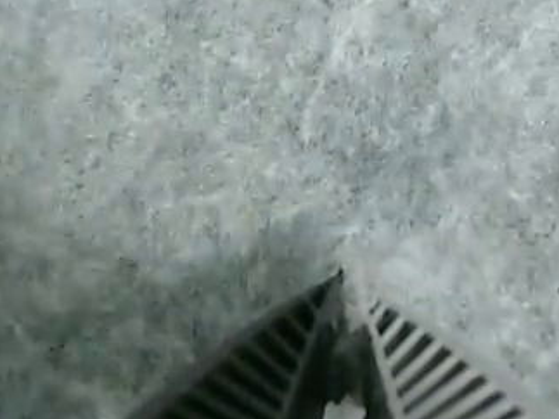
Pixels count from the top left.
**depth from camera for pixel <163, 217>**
14.1 centimetres

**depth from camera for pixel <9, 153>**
14.8 centimetres

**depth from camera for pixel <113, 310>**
14.1 centimetres

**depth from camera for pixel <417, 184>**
13.2 centimetres

